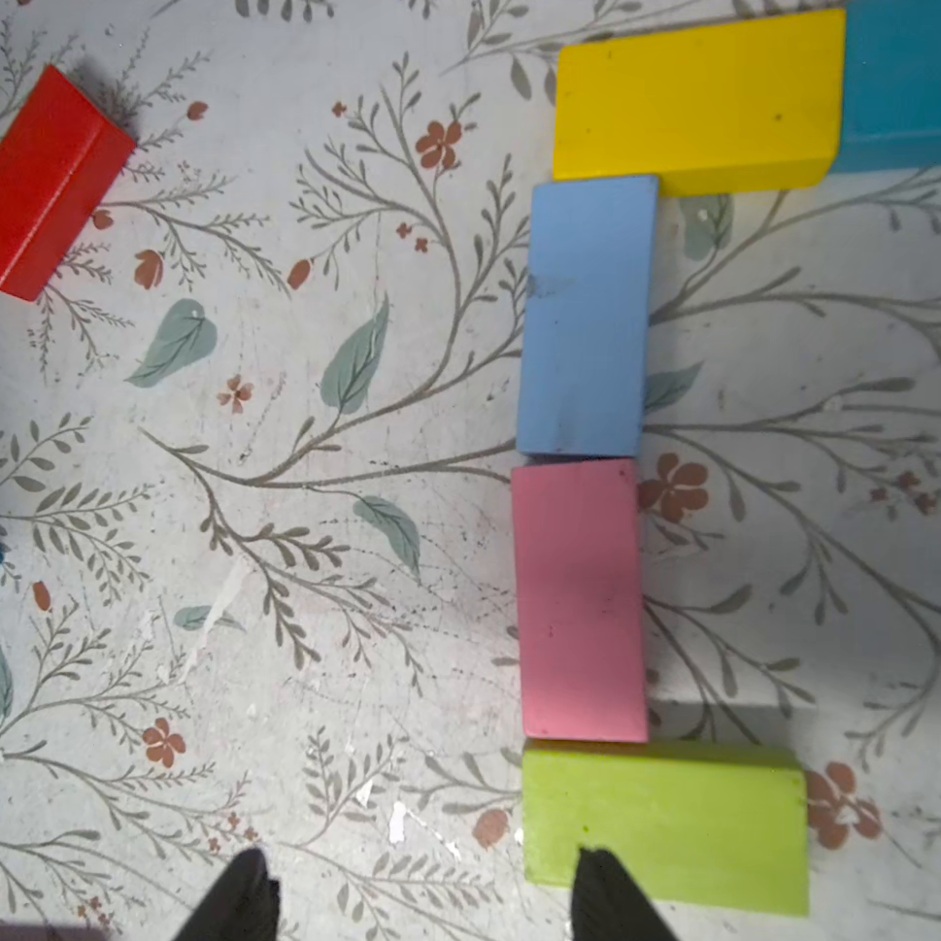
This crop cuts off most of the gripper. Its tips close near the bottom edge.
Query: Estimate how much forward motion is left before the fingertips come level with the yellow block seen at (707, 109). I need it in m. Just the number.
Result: 0.107
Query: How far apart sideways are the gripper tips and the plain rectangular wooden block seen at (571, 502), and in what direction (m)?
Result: 0.032 right
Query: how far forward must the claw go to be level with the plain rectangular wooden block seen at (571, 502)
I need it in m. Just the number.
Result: 0.076
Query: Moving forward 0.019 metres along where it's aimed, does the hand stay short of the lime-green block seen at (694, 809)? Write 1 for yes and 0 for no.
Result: 1
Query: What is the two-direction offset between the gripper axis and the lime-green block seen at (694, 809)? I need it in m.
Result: 0.058 right, then 0.032 down
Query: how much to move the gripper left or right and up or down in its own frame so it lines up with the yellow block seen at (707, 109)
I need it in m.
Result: 0.061 right, then 0.098 up
